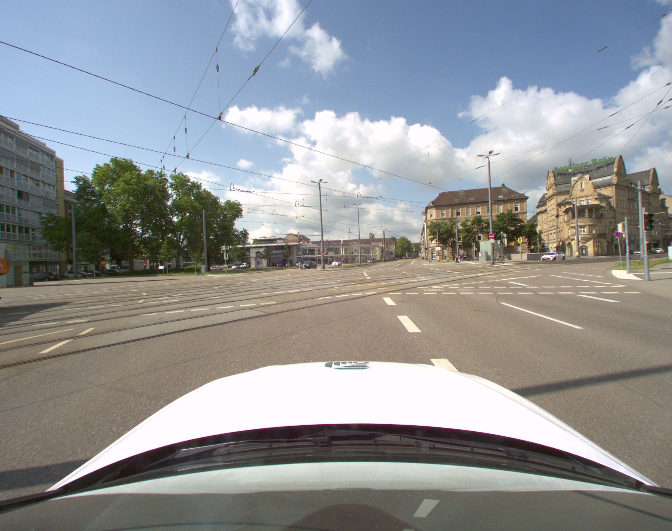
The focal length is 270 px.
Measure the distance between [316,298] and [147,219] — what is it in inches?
1854

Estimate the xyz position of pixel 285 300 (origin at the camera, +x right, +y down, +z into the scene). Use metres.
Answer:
(-1.84, 1.27, 10.08)

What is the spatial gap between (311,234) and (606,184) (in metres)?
84.2

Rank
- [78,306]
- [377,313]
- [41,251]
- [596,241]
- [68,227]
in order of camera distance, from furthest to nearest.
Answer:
1. [596,241]
2. [41,251]
3. [68,227]
4. [78,306]
5. [377,313]

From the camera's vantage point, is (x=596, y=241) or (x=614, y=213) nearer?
(x=596, y=241)

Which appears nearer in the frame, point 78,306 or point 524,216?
point 78,306

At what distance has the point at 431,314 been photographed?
275 inches

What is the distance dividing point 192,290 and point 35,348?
11.1 meters

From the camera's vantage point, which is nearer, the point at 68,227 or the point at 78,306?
the point at 78,306

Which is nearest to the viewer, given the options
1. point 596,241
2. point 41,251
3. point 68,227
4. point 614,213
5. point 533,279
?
point 533,279

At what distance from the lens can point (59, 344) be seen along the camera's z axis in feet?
17.6

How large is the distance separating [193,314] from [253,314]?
1.89 m

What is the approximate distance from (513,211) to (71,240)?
8443 centimetres

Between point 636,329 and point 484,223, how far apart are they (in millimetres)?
71384

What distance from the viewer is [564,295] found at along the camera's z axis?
31.1ft

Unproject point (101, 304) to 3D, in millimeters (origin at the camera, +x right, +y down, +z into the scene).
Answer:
(-9658, 1588, 11544)

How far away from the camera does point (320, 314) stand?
730cm

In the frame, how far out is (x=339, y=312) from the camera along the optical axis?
7.50 meters

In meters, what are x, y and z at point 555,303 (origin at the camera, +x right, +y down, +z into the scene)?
(6.56, 1.11, 7.98)

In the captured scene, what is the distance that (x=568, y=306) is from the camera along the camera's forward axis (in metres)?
7.51

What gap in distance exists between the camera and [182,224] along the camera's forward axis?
5687cm

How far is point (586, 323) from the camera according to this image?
5.63 meters

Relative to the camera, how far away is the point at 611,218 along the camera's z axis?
66.4 meters
